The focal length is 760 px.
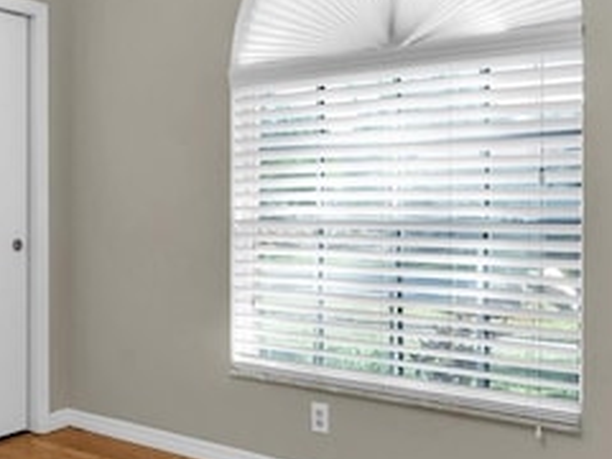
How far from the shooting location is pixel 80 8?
155 inches

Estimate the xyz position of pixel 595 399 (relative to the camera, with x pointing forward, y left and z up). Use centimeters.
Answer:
(287, -94, -57)

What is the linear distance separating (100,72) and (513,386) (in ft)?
8.01

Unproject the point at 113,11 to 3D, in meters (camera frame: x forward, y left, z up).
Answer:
(3.82, 1.01, 1.14)

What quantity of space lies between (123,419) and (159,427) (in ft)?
0.78

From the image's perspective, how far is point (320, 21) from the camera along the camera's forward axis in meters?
3.31

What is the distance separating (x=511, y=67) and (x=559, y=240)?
0.64 m

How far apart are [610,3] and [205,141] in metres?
1.71

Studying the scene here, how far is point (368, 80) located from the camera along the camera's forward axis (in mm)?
3211

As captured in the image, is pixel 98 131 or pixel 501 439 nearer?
pixel 501 439

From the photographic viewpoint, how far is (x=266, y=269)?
11.5 ft

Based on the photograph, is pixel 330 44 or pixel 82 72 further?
pixel 82 72

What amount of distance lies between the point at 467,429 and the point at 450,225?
2.51 feet

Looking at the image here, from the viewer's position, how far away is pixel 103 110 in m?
3.87

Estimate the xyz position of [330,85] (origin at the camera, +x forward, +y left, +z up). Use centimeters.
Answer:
(330, -8, 62)

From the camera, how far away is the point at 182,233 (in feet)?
12.0

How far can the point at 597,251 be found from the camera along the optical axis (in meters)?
2.84

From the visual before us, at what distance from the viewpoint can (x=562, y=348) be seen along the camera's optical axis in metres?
2.91

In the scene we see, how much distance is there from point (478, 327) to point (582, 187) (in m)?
0.62

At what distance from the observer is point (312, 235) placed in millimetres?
3372

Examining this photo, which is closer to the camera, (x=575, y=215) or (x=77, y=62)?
(x=575, y=215)
